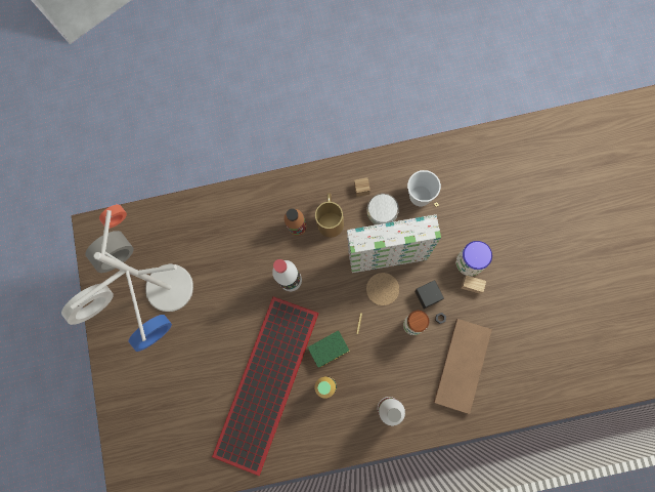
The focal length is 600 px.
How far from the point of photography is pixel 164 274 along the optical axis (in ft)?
5.306

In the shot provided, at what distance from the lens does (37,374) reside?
2196mm

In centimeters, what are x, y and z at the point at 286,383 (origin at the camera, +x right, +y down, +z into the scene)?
(-10.7, 35.4, 153.9)

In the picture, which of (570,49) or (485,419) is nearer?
(485,419)

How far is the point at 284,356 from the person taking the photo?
1.557 metres

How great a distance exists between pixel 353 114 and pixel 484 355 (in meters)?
1.180

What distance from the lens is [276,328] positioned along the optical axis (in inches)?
61.79

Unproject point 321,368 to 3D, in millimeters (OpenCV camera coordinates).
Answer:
(-15, 319, 1559)

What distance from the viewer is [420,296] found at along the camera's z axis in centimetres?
153.9

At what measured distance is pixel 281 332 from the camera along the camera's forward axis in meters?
1.567

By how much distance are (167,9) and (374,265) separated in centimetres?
159.1

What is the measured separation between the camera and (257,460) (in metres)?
1.504

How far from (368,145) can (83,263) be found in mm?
1154

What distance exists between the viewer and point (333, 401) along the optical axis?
1.541 meters

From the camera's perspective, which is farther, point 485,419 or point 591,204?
point 591,204

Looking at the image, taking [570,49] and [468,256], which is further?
[570,49]

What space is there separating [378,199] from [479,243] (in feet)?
0.965
